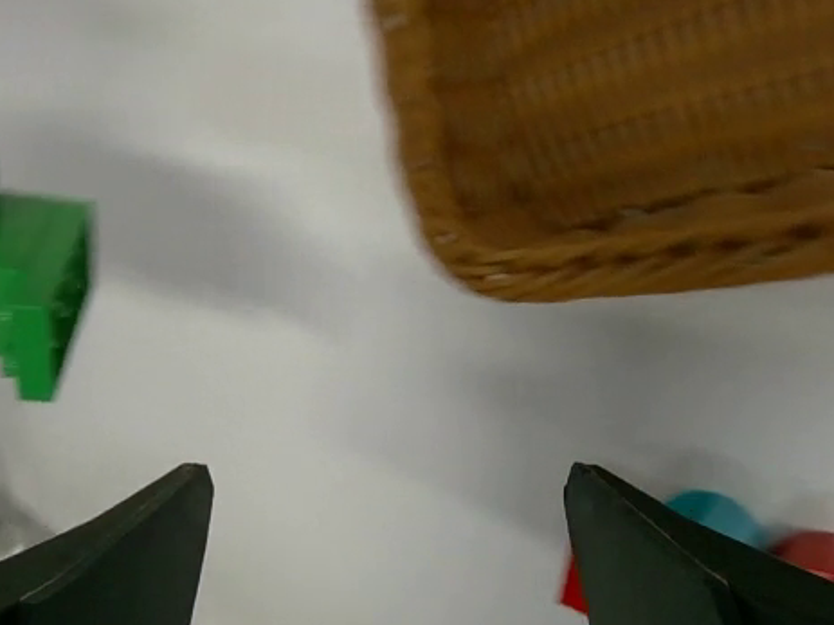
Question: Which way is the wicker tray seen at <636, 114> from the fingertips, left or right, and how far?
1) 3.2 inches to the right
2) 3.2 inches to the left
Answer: 1

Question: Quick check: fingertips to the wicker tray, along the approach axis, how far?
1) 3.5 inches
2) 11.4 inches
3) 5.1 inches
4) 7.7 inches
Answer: 3

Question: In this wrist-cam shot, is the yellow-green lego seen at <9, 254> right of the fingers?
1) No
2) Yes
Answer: 1

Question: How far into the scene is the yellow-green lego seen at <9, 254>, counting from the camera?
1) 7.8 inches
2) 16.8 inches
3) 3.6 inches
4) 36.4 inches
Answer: 1

